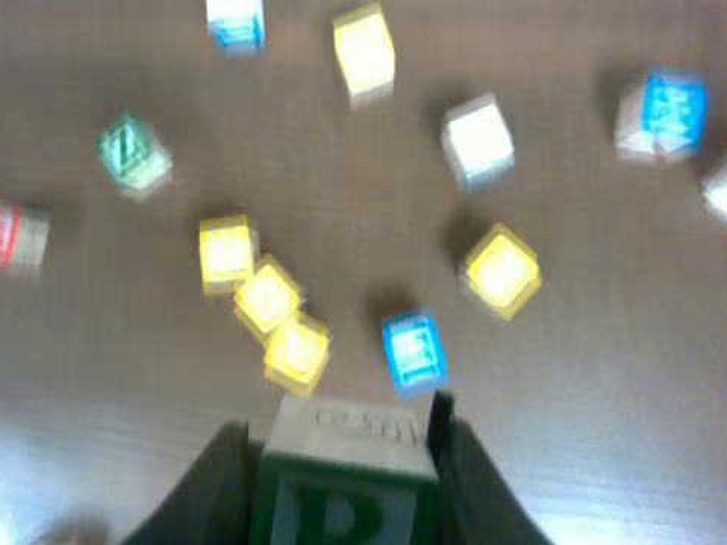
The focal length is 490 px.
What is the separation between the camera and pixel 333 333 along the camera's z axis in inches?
12.38

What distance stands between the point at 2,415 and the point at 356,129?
0.31 metres

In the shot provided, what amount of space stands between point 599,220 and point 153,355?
296 mm

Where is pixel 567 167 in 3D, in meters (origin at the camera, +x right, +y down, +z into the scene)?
(0.125, -0.065, 0.317)

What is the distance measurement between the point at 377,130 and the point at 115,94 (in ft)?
0.60

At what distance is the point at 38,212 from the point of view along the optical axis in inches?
12.60

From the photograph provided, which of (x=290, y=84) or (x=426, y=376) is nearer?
(x=426, y=376)

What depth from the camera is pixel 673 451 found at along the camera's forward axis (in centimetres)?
31.0

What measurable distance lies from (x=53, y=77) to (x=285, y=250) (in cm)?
20.7

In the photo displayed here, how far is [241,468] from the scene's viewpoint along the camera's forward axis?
0.244 ft

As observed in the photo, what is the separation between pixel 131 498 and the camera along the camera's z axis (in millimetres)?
313

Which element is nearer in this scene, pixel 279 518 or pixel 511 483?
pixel 279 518

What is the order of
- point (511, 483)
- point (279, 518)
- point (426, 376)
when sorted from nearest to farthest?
point (279, 518)
point (426, 376)
point (511, 483)

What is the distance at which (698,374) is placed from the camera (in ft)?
1.02

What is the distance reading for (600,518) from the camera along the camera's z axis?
1.012 ft

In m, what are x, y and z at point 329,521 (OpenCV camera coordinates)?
(-0.005, 0.038, 0.074)

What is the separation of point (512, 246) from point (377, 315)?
0.09 meters

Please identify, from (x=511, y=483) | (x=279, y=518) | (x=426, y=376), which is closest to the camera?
(x=279, y=518)

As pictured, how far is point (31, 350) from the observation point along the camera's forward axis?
1.040ft

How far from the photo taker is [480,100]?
0.32 meters

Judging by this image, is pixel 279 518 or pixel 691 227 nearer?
pixel 279 518

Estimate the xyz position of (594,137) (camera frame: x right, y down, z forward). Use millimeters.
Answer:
(142, -84, 317)

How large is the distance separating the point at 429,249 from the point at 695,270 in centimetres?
15.9
